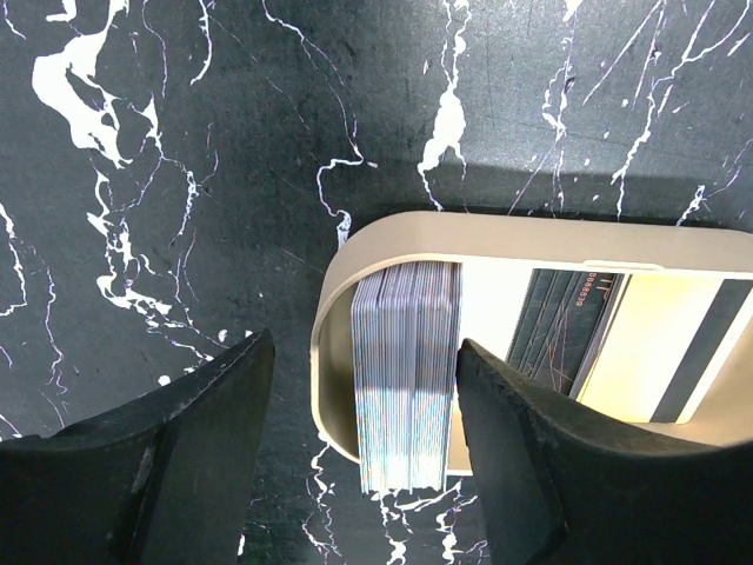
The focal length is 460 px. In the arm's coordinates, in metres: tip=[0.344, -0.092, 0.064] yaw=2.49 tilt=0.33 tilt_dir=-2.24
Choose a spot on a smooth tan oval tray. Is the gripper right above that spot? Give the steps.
Smooth tan oval tray: pixel (412, 236)
Where the gripper would land: (362, 344)
Gap right in the picture: about 0.016 m
Gap up in the picture: about 0.031 m
Picture right, in the arm's axes = (cos(yaw), sin(yaw)) = (cos(2.49), sin(2.49)) = (-0.795, 0.606)
Picture up, in the arm's axes = (-sin(yaw), cos(yaw)) = (-0.606, -0.795)
Move = gap right * picture right + gap up * picture up = 0.016 * (-0.795, 0.606) + 0.031 * (-0.606, -0.795) = (-0.032, -0.015) m
Goal = tip + move = (0.344, -0.092) + (-0.032, -0.015) = (0.312, -0.107) m
Distance to move = sqrt((-0.032)^2 + (-0.015)^2) = 0.035 m
Lined up (within 0.02 m)? 0.035 >= 0.02, so no
